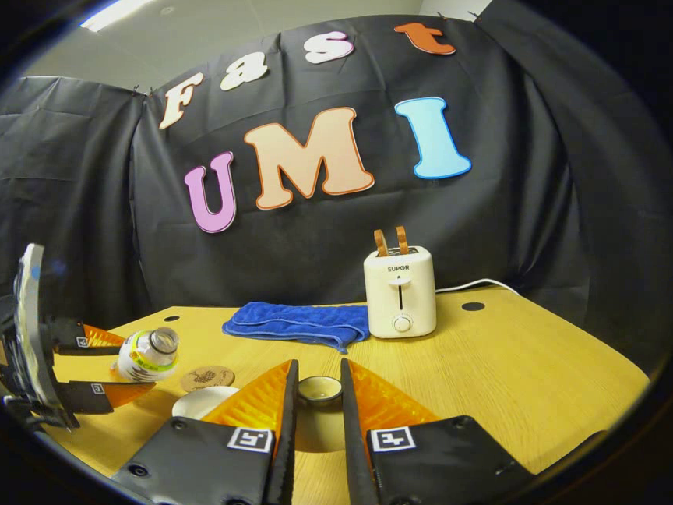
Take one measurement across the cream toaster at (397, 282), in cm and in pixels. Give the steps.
True size: about 12.7 cm
Opposite edges: (364, 285), (435, 280)
Size in pixels = sqrt((435 - 364)^2 + (285 - 280)^2) = 71 px
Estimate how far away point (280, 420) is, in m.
0.08
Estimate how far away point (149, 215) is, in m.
0.95
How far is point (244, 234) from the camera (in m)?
0.84
